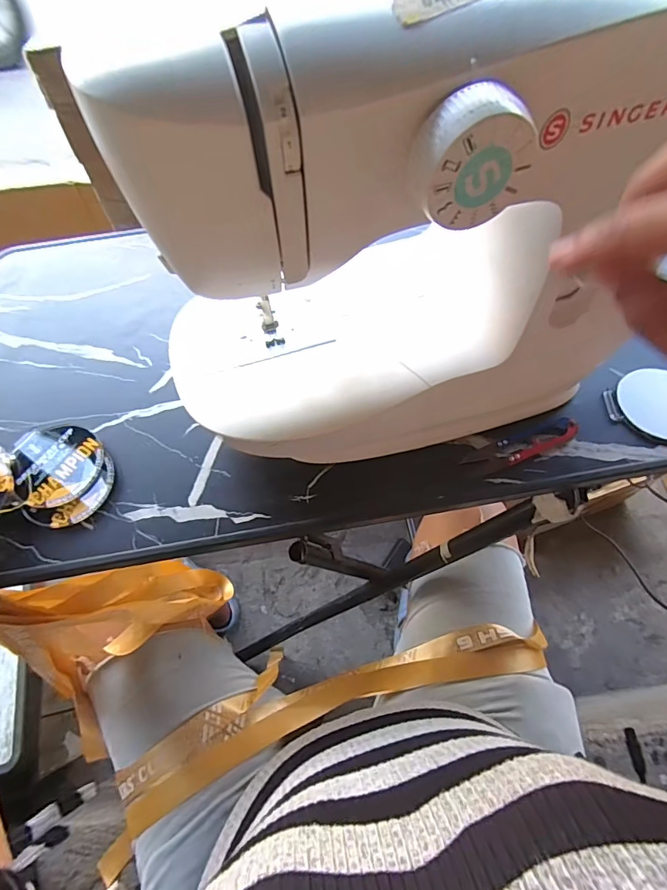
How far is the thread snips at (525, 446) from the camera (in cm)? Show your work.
Endpoints: (461, 466), (577, 424)
True span ≈ 10.3 cm
Apparent span = sqrt((577 - 461)^2 + (466 - 424)^2) = 123 px
Focal length ≈ 440 px
Distance = focal length * true span / apparent span = 440 * 10.3 / 123 = 36.8 cm
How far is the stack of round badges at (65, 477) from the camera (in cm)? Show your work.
Endpoints: (11, 477), (116, 477)
True span ≈ 8.8 cm
Apparent span = 116 - 11 = 105 px
Distance = focal length * true span / apparent span = 440 * 8.8 / 105 = 36.9 cm
